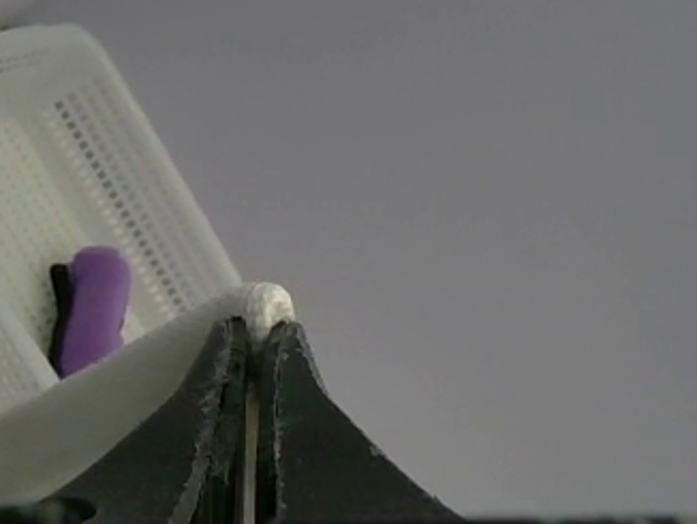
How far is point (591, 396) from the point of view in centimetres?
77.9

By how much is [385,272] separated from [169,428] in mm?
689

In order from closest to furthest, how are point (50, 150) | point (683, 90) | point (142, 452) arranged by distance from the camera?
point (142, 452) < point (683, 90) < point (50, 150)

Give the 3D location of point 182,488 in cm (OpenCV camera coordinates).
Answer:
(-1.6, 2.1, 8.0)

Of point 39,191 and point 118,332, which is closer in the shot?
point 118,332

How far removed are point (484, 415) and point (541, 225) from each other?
0.202 meters

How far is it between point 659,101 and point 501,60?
12.8cm

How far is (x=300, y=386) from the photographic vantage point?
11.2 centimetres

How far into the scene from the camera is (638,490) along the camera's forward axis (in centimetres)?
80.5

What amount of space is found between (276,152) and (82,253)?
19.7 cm

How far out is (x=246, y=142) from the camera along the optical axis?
2.521ft

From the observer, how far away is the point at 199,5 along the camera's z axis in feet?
2.388

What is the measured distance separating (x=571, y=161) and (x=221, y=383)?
2.060 feet

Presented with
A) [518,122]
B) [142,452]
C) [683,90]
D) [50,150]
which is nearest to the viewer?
[142,452]

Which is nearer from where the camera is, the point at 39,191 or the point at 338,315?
the point at 39,191

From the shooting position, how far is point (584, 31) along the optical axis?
655 millimetres

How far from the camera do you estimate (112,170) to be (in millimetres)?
754

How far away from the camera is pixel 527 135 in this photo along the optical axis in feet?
2.295

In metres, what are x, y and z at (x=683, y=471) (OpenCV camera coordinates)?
(0.304, 0.189, 0.784)

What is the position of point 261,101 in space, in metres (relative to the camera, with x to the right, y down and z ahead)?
(-0.079, -0.146, 0.749)

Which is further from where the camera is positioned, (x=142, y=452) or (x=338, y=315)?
(x=338, y=315)

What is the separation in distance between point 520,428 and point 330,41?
403 mm

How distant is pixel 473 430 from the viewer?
825 millimetres
